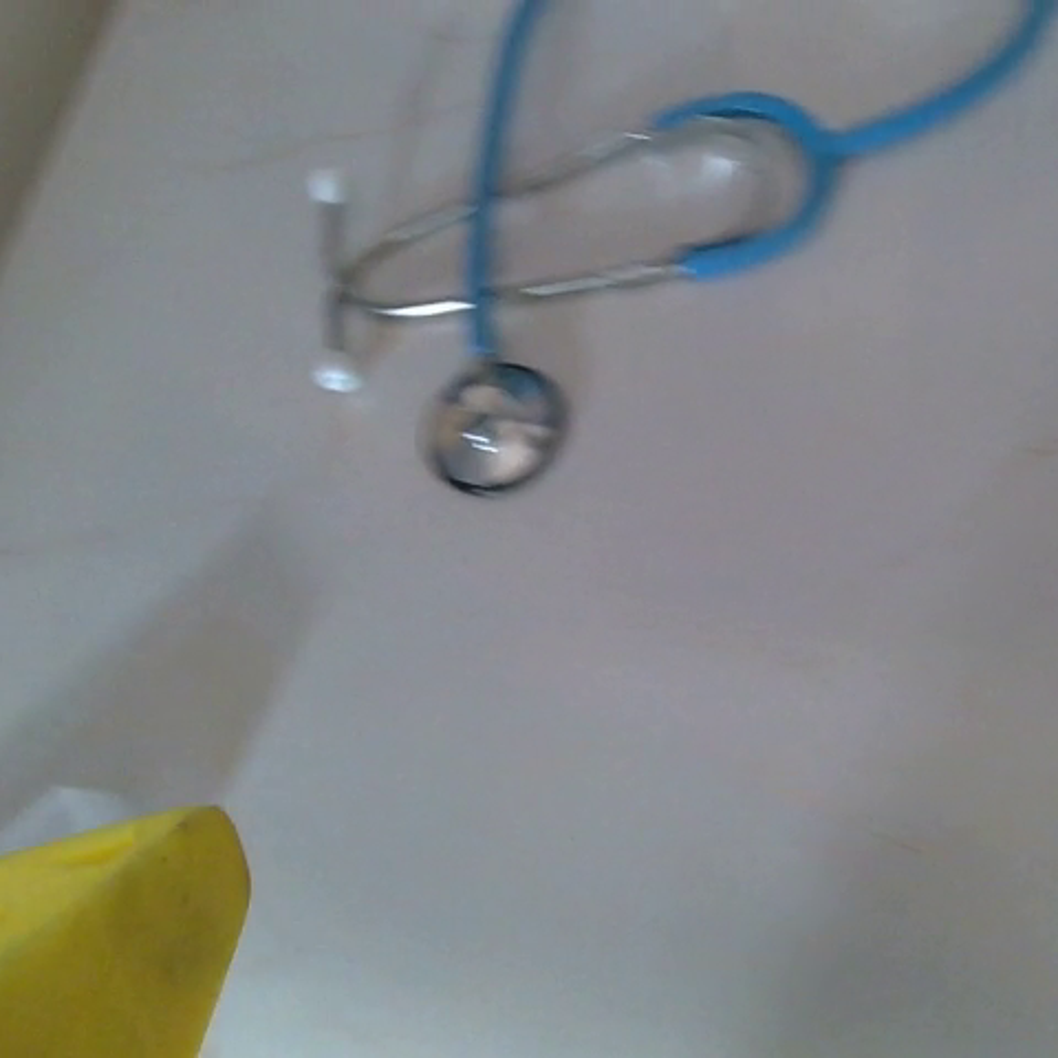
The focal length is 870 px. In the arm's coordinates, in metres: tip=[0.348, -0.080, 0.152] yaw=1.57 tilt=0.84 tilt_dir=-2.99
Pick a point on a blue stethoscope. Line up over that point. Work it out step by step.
Blue stethoscope: pixel (818, 148)
Going straight down, the gripper lands at: (769, 863)
Error right in the picture ≈ 0.029 m
Error up in the picture ≈ 0.218 m
Picture right, in the arm's axes = (cos(yaw), sin(yaw)) = (cos(1.57), sin(1.57)) = (0.001, 1.000)
Picture up, in the arm's axes = (-sin(yaw), cos(yaw)) = (-1.000, 0.001)
Move = error right * picture right + error up * picture up = 0.029 * (0.001, 1.000) + 0.218 * (-1.000, 0.001) = (-0.218, 0.029) m
Target = tip + move = (0.348, -0.080) + (-0.218, 0.029) = (0.130, -0.051) m
Distance to move = sqrt((-0.218)^2 + 0.029^2) = 0.220 m
Lined up to begin with (within 0.02 m)? 0.220 >= 0.02, so no
